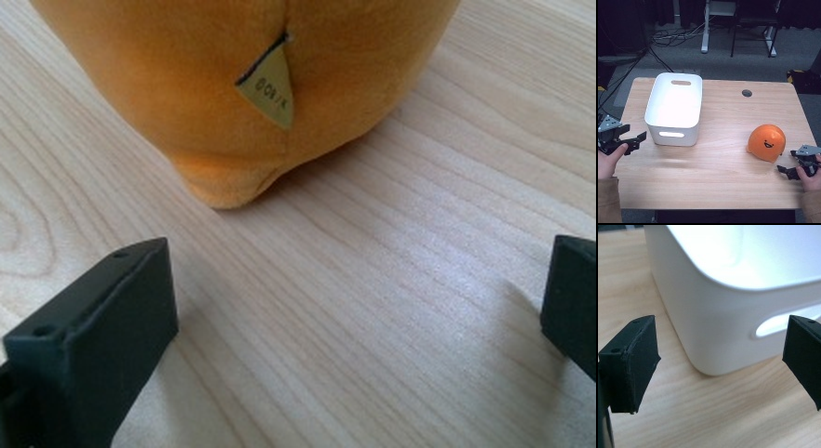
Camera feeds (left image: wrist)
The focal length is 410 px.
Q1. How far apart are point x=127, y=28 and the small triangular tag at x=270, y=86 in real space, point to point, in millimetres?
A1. 23 mm.

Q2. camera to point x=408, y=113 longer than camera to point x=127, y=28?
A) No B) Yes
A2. B)

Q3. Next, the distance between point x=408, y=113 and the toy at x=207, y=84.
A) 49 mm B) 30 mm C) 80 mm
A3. C)

